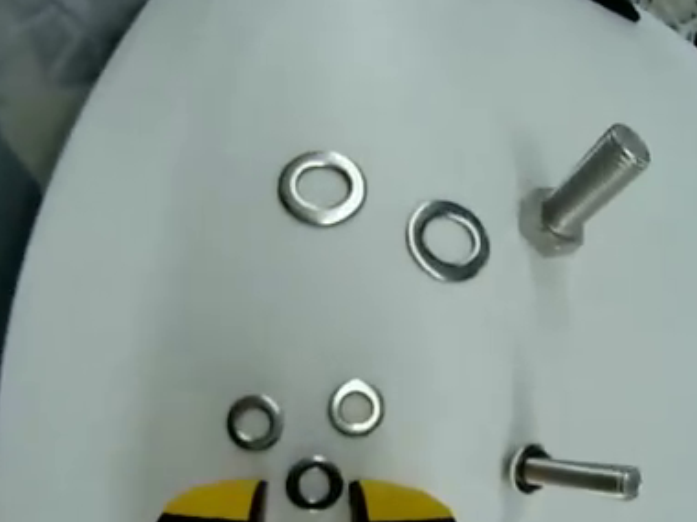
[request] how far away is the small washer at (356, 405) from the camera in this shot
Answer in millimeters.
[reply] The depth is 130 mm.
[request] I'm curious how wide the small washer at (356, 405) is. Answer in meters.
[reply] It's about 0.020 m across.
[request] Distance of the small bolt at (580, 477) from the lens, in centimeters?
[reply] 8.3 cm.
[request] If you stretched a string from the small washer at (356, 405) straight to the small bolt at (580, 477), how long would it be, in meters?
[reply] It comes to 0.079 m.
